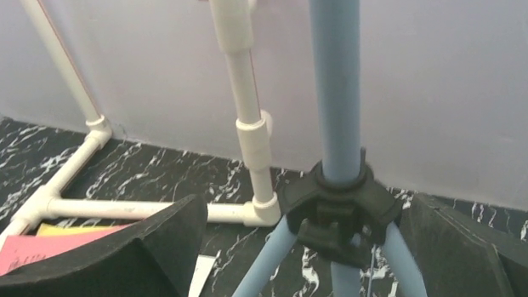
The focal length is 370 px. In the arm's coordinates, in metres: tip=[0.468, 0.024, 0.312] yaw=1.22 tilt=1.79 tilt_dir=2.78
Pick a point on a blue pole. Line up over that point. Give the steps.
Blue pole: pixel (337, 73)
Where the gripper would land: (312, 253)
Error right in the image ~ 0.016 m
Error up in the image ~ 0.030 m
Image right, in the arm's axes = (cos(yaw), sin(yaw)) = (cos(1.22), sin(1.22)) = (0.344, 0.939)
Image up, in the arm's axes = (-sin(yaw), cos(yaw)) = (-0.939, 0.344)
Move = error right * image right + error up * image up = 0.016 * (0.344, 0.939) + 0.030 * (-0.939, 0.344) = (-0.023, 0.025) m
New position = tip + move = (0.468, 0.024) + (-0.023, 0.025) = (0.445, 0.049) m
Distance to move = sqrt((-0.023)**2 + 0.025**2) = 0.034 m
Lined up before the move (within 0.02 m)? 0.034 >= 0.02, so no
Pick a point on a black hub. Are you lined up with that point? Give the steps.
Black hub: pixel (340, 214)
Where the gripper would land: (312, 253)
Error right in the image ~ 0.014 m
Error up in the image ~ 0.018 m
Image right, in the arm's axes = (cos(yaw), sin(yaw)) = (cos(1.22), sin(1.22)) = (0.344, 0.939)
Image up, in the arm's axes = (-sin(yaw), cos(yaw)) = (-0.939, 0.344)
Move = error right * image right + error up * image up = 0.014 * (0.344, 0.939) + 0.018 * (-0.939, 0.344) = (-0.012, 0.019) m
New position = tip + move = (0.468, 0.024) + (-0.012, 0.019) = (0.456, 0.043) m
Distance to move = sqrt((-0.012)**2 + 0.019**2) = 0.022 m
Lined up (within 0.02 m)? 0.022 >= 0.02, so no
